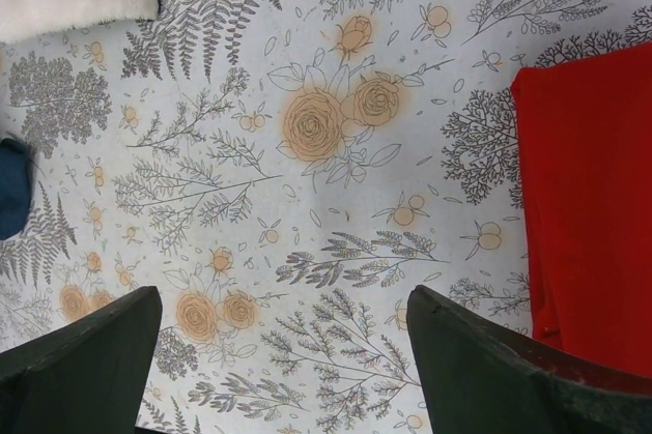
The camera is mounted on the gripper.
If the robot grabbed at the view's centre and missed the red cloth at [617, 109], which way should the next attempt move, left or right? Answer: right
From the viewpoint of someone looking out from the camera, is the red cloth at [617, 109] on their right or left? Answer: right
